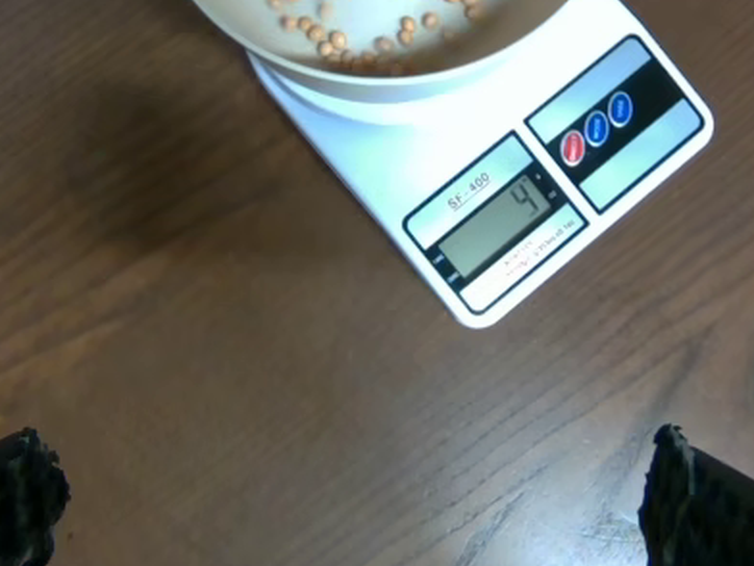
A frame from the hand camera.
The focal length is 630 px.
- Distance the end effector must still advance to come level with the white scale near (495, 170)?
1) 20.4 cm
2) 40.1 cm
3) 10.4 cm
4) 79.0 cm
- 1
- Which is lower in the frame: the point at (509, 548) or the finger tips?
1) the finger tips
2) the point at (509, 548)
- 2
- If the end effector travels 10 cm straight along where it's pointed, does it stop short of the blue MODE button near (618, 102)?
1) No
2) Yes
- 2
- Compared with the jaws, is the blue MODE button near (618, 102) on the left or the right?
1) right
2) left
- 1
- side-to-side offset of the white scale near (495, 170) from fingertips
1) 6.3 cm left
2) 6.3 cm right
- 2
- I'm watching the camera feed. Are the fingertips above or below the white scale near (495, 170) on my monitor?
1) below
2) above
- 1
